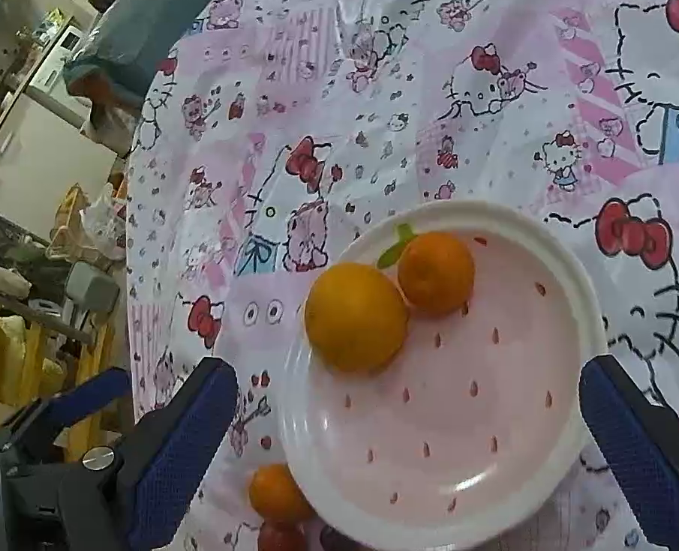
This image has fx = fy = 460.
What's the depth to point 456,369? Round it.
25 cm
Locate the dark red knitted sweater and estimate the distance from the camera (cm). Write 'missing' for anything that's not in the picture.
missing
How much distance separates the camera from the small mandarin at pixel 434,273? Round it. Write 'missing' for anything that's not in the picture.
25 cm
